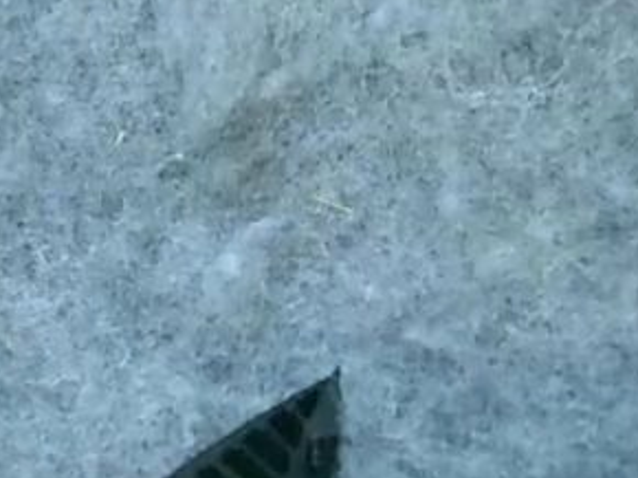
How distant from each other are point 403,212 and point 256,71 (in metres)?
0.03

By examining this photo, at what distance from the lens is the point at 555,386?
0.13 meters

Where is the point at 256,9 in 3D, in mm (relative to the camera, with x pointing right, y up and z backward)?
(-9, 34, -151)

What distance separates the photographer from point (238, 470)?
0.11m

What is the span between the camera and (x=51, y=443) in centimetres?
15.7

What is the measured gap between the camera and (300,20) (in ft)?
0.48

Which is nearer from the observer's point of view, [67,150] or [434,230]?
[434,230]

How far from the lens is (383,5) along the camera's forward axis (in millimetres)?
143

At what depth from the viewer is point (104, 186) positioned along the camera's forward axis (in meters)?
0.16

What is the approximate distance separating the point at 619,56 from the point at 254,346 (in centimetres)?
6.5

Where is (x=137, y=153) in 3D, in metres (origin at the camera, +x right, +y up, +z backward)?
(-0.028, 0.013, -0.156)

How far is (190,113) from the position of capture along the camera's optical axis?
0.503 feet

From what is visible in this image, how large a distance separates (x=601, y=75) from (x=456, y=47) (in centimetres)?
2.1

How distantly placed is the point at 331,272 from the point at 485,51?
0.123ft

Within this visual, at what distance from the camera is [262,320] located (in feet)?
0.48

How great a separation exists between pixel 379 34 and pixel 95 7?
49 millimetres

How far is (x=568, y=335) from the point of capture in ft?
0.42

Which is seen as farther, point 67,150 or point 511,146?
point 67,150

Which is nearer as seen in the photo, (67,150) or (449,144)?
(449,144)

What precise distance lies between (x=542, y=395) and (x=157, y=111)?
73mm

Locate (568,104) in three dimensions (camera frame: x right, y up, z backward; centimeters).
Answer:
(3.3, 1.8, -13.2)
